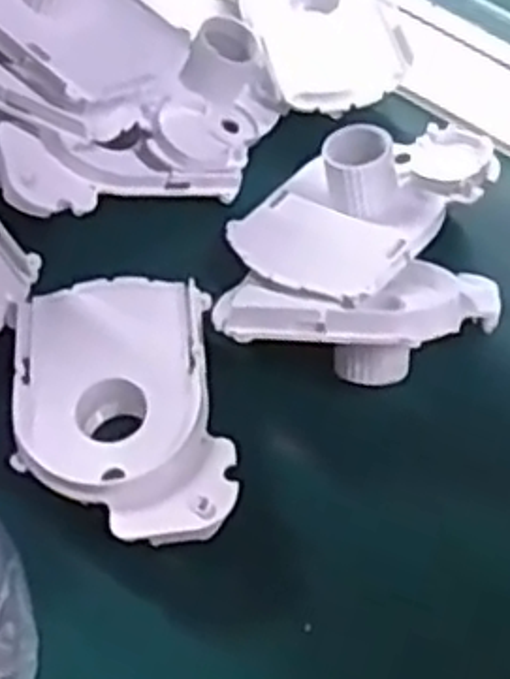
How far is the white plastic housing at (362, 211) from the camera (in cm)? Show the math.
Edge pixels: (273, 284), (454, 125)
Actual size ≈ 9.3 cm
Size in pixels = sqrt((454 - 273)^2 + (284 - 125)^2) = 241 px
Focal length ≈ 1090 px
Distance from the camera = focal length * actual size / size in pixels = 1090 * 9.3 / 241 = 42.1 cm
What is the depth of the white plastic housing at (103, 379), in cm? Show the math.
Edge pixels: (124, 276), (124, 541)
Actual size ≈ 9.2 cm
Size in pixels = 541 - 276 = 265 px
Distance from the camera = focal length * actual size / size in pixels = 1090 * 9.2 / 265 = 37.8 cm
